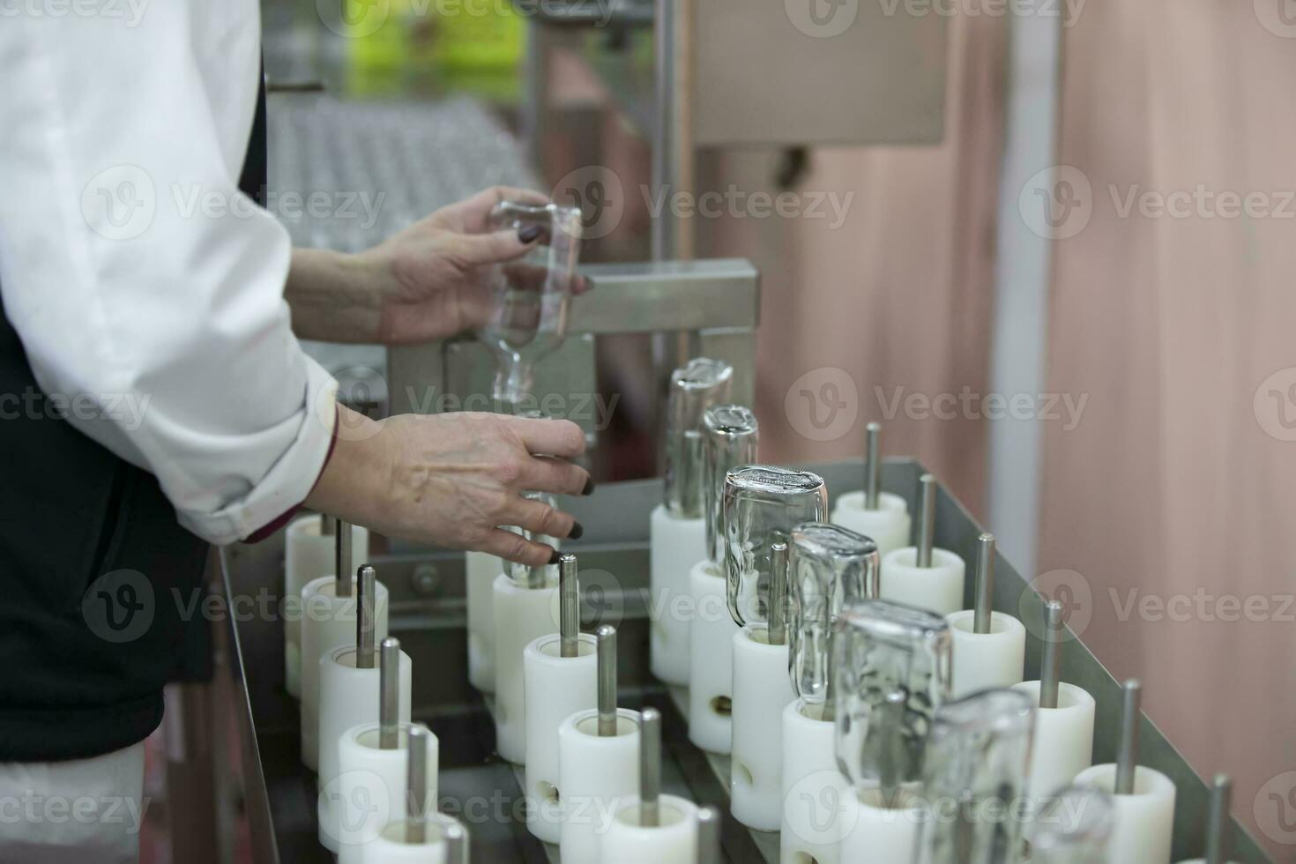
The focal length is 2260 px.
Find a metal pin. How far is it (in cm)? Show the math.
Location: (650, 769)
Edges: (650, 709), (650, 827)
Span in the image = 827 - 709 = 118 px
True span ~ 5.5 cm
Distance = focal length * true span / span in the image = 2260 * 5.5 / 118 = 105.3 cm
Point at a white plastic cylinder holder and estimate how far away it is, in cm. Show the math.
Location: (546, 719)
Edges: (538, 836), (562, 639)
Span in the image = sqrt((562 - 538)**2 + (836 - 639)**2) = 198 px
True span ~ 10.5 cm
Distance = focal length * true span / span in the image = 2260 * 10.5 / 198 = 119.8 cm
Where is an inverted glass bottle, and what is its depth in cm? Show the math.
Location: (529, 294)
Edges: (506, 408), (550, 204)
Span in the image = sqrt((550 - 506)**2 + (408 - 204)**2) = 209 px
True span ~ 14.1 cm
Distance = focal length * true span / span in the image = 2260 * 14.1 / 209 = 152.5 cm
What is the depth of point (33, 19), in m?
1.113
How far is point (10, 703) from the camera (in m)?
1.239
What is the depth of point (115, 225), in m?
1.122
